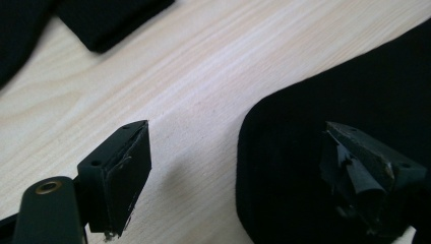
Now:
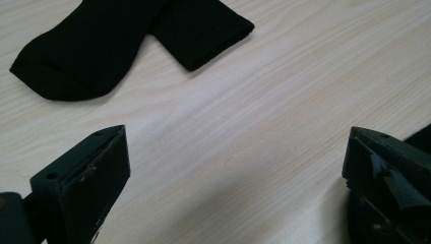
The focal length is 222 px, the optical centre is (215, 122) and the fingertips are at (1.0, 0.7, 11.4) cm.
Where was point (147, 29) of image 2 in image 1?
[47, 8]
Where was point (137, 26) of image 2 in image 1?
[34, 6]
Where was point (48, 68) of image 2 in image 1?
out of view
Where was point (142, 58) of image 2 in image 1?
[46, 45]
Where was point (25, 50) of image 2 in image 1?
out of view
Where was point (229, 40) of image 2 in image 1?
[143, 9]
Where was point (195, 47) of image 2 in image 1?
[101, 22]
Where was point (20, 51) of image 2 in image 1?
out of view
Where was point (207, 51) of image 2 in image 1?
[113, 26]
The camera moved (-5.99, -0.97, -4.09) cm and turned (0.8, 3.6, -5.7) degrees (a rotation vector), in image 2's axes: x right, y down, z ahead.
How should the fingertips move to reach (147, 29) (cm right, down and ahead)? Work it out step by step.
Same point in image 1: (47, 8)
Lens distortion: small
With the camera's turn undone = (47, 8) rotated by (-0.8, -3.6, 5.7) degrees = (38, -11)
Shift in x = 38 - 147 = -109 px
Pixels from centre = 38 - 215 = -177 px
Depth = (focal length * move right - pixels from centre * move ahead) / shift = (222 * (-5.99) - (-177) * (-4.09)) / (-109) = (-1329.78 - 723.93) / (-109) = -2053.71 / (-109) = 18.8 cm
Right of the camera = (x - centre x) * depth / focal length = (147 - 215) * 18.8 / 222 = -5.8 cm
Down from the camera = (y - centre y) * depth / focal length = (29 - 122) * 18.8 / 222 = -7.9 cm
From the fingertips = (right, down, depth) - fingertips = (-5.8, -7.9, 18.8) - (1.0, 0.7, 11.4) = (-6.8, -8.6, 7.4) cm
Would closing now pinch that exact spot? no
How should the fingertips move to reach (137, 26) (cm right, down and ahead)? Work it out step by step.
Same point in image 1: (34, 6)
Lens distortion: small
With the camera's turn undone = (34, 6) rotated by (-0.8, -3.6, 5.7) degrees = (24, -15)
Shift in x = 24 - 137 = -113 px
Pixels from centre = 24 - 215 = -191 px
Depth = (focal length * move right - pixels from centre * move ahead) / shift = (222 * (-5.99) - (-191) * (-4.09)) / (-113) = (-1329.78 - 781.19) / (-113) = -2110.97 / (-113) = 18.7 cm
Right of the camera = (x - centre x) * depth / focal length = (137 - 215) * 18.7 / 222 = -6.6 cm
Down from the camera = (y - centre y) * depth / focal length = (26 - 122) * 18.7 / 222 = -8.1 cm
From the fingertips = (right, down, depth) - fingertips = (-6.6, -8.1, 18.7) - (1.0, 0.7, 11.4) = (-7.6, -8.8, 7.3) cm
Would closing now pinch that exact spot? no
